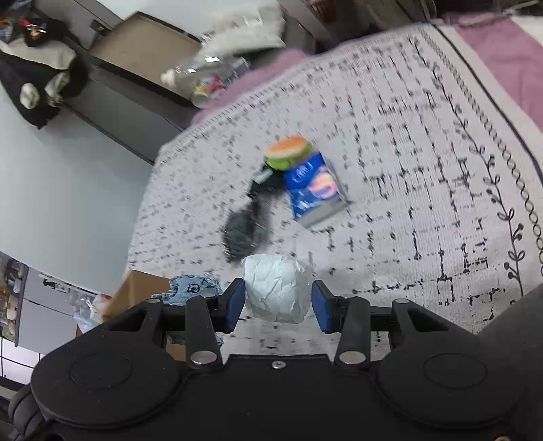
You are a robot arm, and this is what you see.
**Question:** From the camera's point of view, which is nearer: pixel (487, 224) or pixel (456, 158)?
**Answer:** Pixel (487, 224)

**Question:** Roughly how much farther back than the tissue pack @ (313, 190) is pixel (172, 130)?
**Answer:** 40.2 inches

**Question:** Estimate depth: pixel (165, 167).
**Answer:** 22.1 inches

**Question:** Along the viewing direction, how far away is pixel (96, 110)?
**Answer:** 42.1 inches

